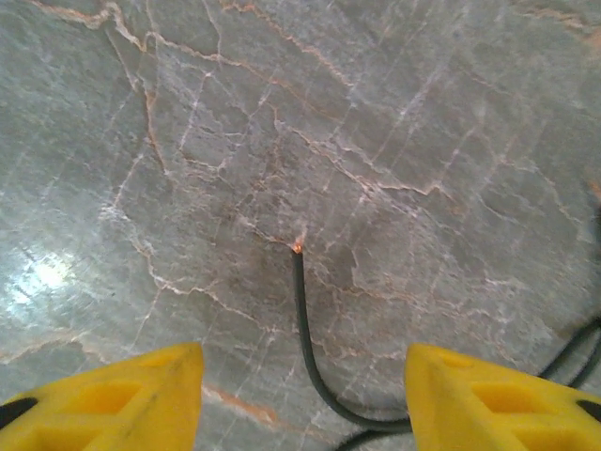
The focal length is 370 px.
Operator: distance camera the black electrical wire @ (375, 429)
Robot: about 13.2 cm
